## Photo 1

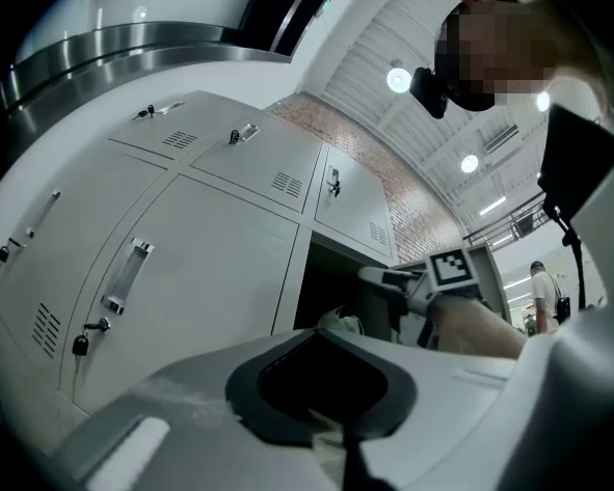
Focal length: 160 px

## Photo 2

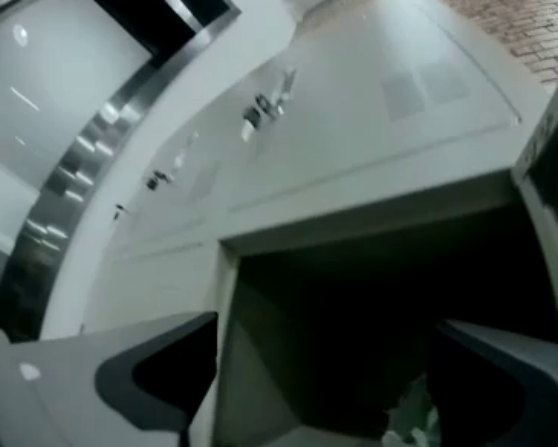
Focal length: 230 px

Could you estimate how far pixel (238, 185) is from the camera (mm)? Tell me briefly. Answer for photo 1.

From where the picture was taken, pixel (238, 185) is about 292 millimetres away.

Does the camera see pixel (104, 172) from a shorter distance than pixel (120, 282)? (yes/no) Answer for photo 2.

No.

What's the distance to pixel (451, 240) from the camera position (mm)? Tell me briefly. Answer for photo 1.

In camera coordinates, pixel (451, 240) has a depth of 2269 millimetres.

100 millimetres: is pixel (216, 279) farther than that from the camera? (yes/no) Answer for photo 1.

Yes.

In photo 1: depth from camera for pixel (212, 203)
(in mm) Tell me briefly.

The z-distance from the camera to pixel (212, 203) is 249 millimetres.

